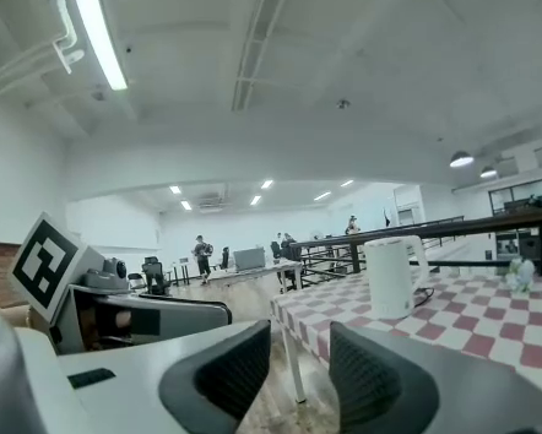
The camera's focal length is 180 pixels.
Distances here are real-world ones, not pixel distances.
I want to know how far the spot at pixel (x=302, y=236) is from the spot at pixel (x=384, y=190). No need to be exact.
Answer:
approx. 10 feet
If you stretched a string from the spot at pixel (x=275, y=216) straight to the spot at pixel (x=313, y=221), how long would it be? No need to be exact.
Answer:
approx. 4 feet
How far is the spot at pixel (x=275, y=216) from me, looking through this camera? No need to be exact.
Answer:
approx. 20 feet
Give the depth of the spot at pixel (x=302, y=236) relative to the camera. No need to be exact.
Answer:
approx. 19 feet
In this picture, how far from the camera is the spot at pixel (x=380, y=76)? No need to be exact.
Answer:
approx. 8 feet
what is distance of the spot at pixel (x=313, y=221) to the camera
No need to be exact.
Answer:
approx. 19 feet
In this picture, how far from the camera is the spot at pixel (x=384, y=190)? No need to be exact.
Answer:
approx. 17 feet
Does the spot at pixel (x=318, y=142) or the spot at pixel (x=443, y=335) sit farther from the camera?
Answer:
the spot at pixel (x=318, y=142)
